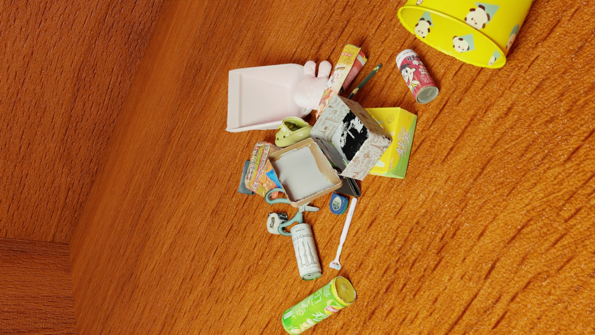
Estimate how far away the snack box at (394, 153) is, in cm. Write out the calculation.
Edge pixels: (391, 107), (391, 177)
Physical span across the view ~ 17.3 cm
Span in pixels = 177 - 107 = 70 px
Focal length ~ 430 px
Distance from the camera = focal length * physical span / span in pixels = 430 * 17.3 / 70 = 106.3 cm
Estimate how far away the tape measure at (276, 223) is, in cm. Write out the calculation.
Edge pixels: (276, 213), (277, 234)
Physical span across the view ~ 6.5 cm
Span in pixels = sqrt((277 - 276)**2 + (234 - 213)**2) = 21 px
Distance from the camera = focal length * physical span / span in pixels = 430 * 6.5 / 21 = 133.1 cm
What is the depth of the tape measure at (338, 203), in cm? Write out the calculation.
Edge pixels: (341, 195), (335, 214)
Physical span across the view ~ 5.3 cm
Span in pixels = sqrt((341 - 335)**2 + (214 - 195)**2) = 20 px
Distance from the camera = focal length * physical span / span in pixels = 430 * 5.3 / 20 = 114.0 cm
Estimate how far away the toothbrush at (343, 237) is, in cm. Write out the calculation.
Edge pixels: (352, 198), (334, 269)
Physical span across the view ~ 18.6 cm
Span in pixels = sqrt((352 - 334)**2 + (269 - 198)**2) = 73 px
Distance from the camera = focal length * physical span / span in pixels = 430 * 18.6 / 73 = 109.6 cm
